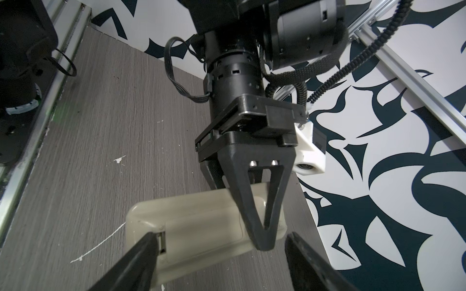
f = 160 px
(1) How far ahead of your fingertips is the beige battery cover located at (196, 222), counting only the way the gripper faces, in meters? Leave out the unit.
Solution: 0.014
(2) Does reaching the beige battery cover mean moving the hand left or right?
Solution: left
